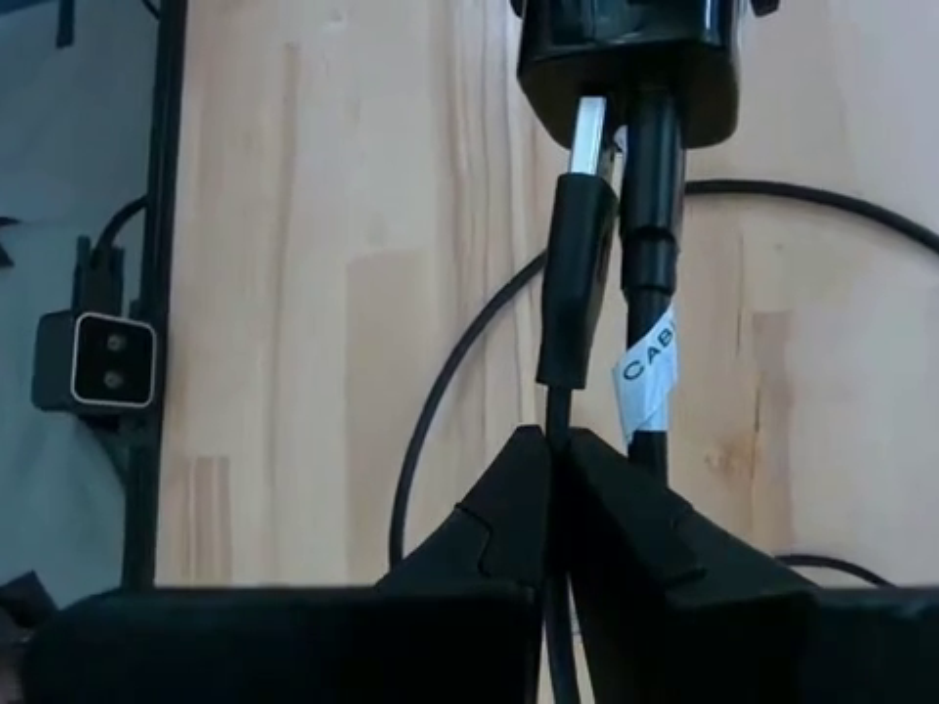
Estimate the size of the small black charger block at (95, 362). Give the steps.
True size ≈ 4.8 cm
Edge pixels: (91, 414), (99, 313)
Size in the image = √((99 - 91)² + (414 - 313)²) = 101 px
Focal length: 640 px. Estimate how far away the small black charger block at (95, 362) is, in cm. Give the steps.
Depth = focal length · true size / size in the image = 640 · 4.8 / 101 = 30.4 cm
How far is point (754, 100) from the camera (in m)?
0.273
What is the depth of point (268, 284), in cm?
32.7
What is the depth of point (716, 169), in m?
0.273
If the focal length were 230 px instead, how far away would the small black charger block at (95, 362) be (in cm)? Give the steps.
Depth = focal length · true size / size in the image = 230 · 4.8 / 101 = 10.9 cm
